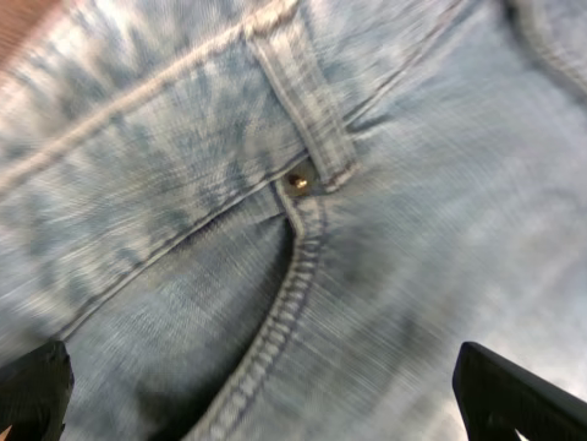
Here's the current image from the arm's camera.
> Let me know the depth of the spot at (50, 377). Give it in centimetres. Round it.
It's 8 centimetres away.
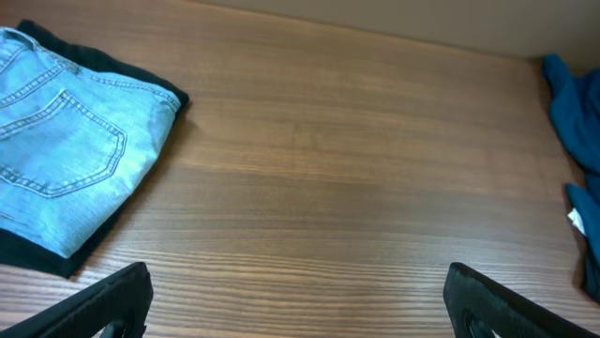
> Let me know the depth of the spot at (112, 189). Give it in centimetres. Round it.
It's 36 centimetres away.
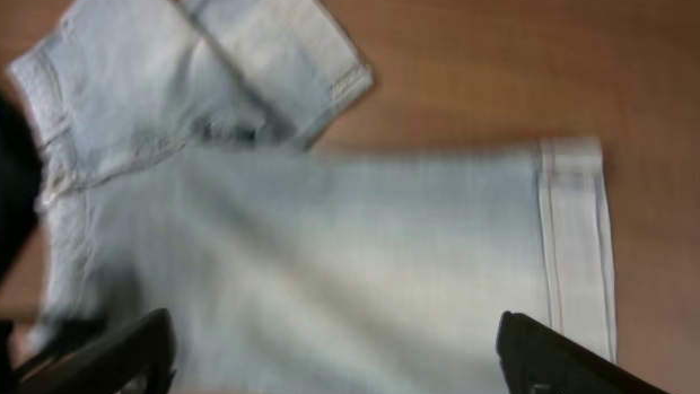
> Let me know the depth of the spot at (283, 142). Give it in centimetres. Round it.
It's 32 centimetres away.
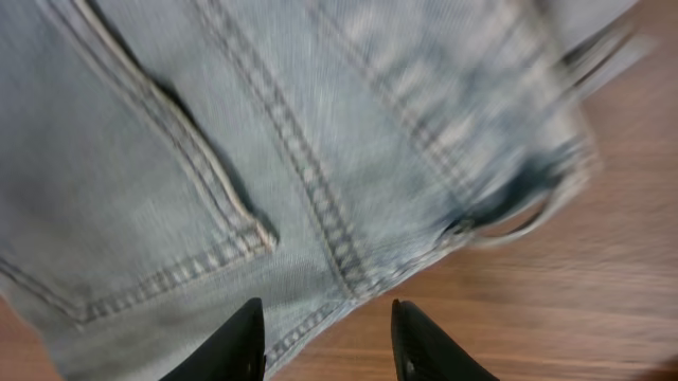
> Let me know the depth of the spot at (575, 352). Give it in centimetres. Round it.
It's 17 centimetres away.
